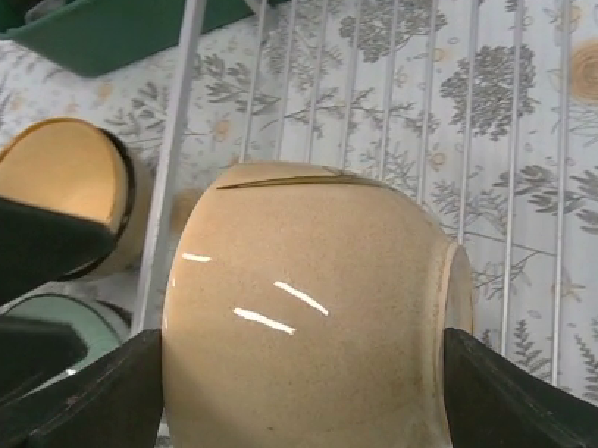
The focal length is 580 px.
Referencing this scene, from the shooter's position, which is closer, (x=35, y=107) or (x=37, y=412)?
(x=37, y=412)

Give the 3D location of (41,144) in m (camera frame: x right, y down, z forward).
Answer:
(-0.179, -0.055, 0.410)

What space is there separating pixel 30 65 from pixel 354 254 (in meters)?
0.537

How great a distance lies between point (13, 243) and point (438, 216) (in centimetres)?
23.1

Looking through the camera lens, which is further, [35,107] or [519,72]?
[35,107]

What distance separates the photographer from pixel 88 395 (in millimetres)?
97

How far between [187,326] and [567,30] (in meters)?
0.309

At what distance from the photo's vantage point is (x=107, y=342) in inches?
13.52

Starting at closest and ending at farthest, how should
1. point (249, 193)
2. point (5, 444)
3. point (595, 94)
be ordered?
point (5, 444) < point (249, 193) < point (595, 94)

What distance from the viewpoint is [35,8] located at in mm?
467

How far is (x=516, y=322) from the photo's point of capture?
1.027 feet

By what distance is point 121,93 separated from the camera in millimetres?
505

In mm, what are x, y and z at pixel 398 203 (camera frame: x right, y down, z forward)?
(27, -5, 157)

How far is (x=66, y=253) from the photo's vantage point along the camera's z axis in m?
0.261

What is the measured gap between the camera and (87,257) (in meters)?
0.264

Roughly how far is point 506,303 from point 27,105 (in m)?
0.472

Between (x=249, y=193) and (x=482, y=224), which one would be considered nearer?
(x=249, y=193)

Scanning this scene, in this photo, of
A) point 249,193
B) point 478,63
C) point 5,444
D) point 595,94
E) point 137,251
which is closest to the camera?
point 5,444

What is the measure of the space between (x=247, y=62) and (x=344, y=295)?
348 millimetres

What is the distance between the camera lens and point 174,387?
13.8 centimetres

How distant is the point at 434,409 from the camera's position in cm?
13.8

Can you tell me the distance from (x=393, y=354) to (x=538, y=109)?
25.8 cm

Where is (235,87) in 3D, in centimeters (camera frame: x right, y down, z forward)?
(-4.8, -10.3, 44.9)
